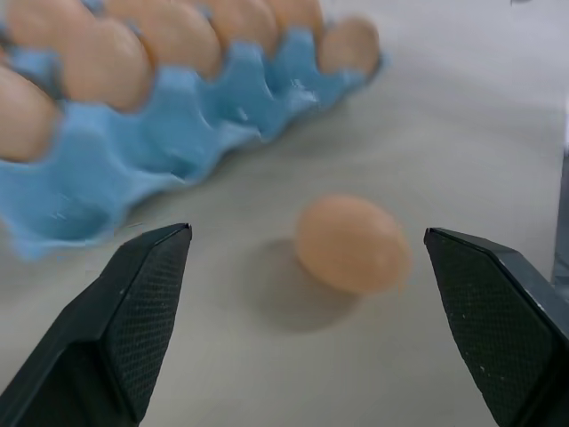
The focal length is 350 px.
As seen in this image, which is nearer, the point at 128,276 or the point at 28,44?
the point at 128,276

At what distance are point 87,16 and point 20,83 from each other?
57 millimetres

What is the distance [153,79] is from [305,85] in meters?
0.103

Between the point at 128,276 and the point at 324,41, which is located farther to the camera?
the point at 324,41

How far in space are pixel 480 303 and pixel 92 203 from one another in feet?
0.548

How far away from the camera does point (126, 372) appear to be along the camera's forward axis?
0.062 metres

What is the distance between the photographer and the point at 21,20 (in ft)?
0.595

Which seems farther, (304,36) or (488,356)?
(304,36)

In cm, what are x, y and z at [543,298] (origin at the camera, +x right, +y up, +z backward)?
(4.7, -1.5, -6.3)

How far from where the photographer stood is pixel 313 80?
24.6 cm

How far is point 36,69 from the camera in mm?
177

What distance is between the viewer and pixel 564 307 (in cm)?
6.2

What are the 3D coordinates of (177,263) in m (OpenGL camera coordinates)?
(-0.027, -0.012, -0.090)

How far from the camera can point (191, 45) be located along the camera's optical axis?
0.640 feet

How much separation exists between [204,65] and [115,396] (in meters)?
0.185

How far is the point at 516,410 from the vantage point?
63 mm

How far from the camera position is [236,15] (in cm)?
21.7

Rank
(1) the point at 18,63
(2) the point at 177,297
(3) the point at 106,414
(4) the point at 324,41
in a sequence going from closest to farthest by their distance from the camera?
1. (3) the point at 106,414
2. (2) the point at 177,297
3. (1) the point at 18,63
4. (4) the point at 324,41

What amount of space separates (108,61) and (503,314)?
0.647ft

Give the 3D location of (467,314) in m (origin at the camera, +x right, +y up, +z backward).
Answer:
(0.042, -0.023, -0.079)

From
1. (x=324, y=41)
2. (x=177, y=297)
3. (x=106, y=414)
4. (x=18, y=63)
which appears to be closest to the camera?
(x=106, y=414)

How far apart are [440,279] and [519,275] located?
28 mm

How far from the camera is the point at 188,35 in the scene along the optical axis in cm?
19.3
